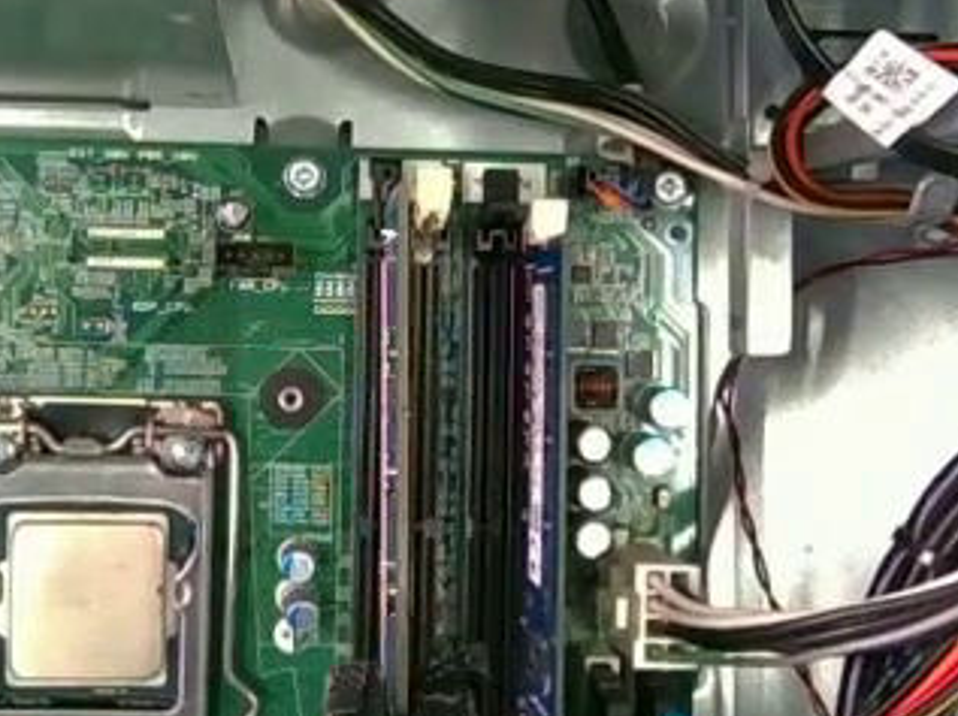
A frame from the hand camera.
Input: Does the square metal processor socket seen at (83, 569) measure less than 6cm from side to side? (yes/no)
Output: Yes.
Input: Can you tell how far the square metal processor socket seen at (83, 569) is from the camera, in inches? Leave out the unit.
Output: 8.9
